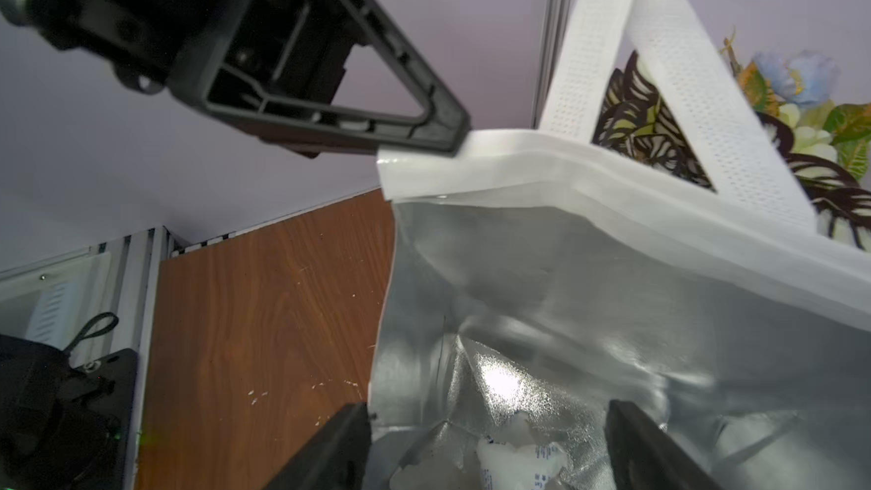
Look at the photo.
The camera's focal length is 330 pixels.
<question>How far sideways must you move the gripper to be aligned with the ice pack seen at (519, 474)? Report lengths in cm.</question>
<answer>Right: 3 cm</answer>
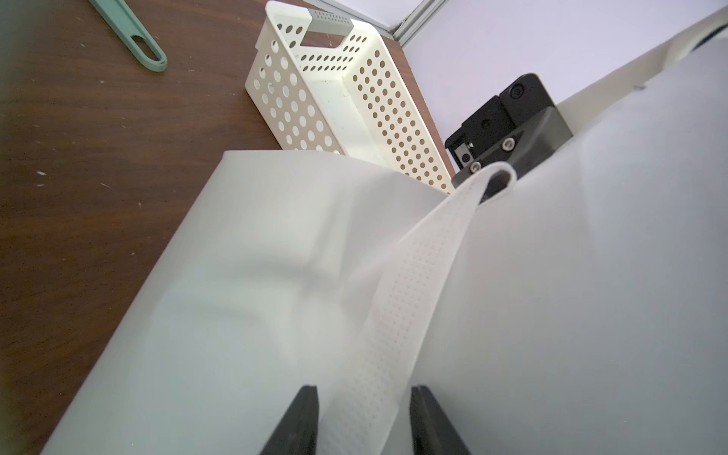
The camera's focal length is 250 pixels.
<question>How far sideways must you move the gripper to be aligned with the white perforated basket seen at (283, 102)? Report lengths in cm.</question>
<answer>Left: 8 cm</answer>
